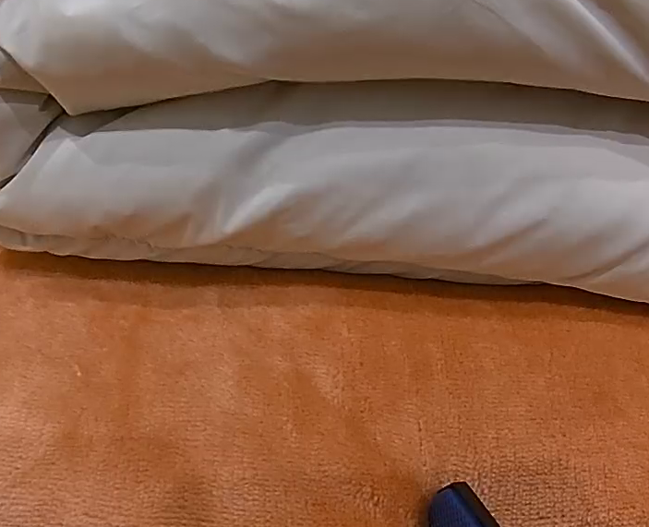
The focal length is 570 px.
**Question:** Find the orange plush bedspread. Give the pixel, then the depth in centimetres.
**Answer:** 193,439, 10.9 centimeters

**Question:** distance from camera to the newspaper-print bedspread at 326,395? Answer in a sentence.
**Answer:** There isn't a newspaper-print bedspread in this view.

